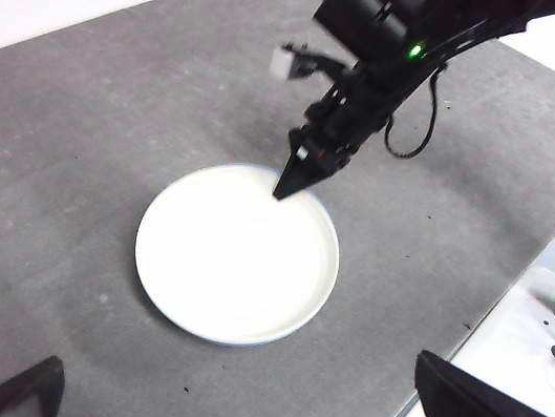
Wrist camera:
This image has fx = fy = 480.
The width of the white plate located at <237, 263> is 21.5 cm.
Looking through the camera, the white plate located at <237, 263> is about 52.9 cm away.
